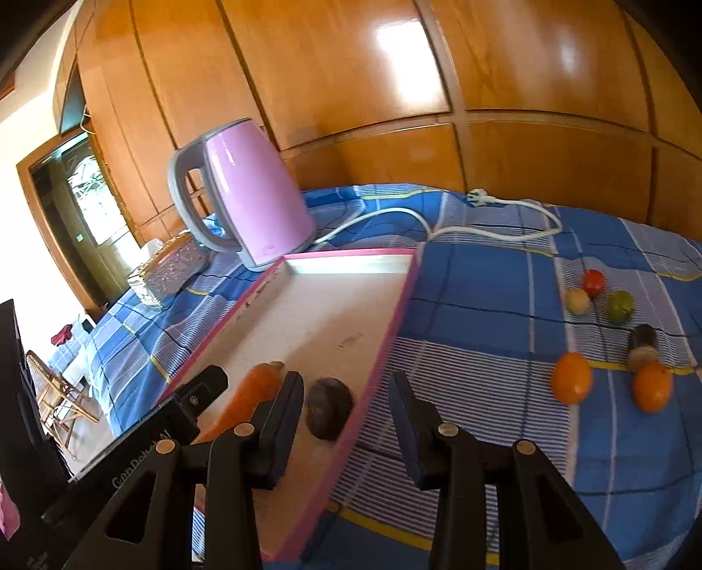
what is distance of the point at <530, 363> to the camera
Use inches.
around 6.9 in
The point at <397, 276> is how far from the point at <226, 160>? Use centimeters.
around 28.7 cm
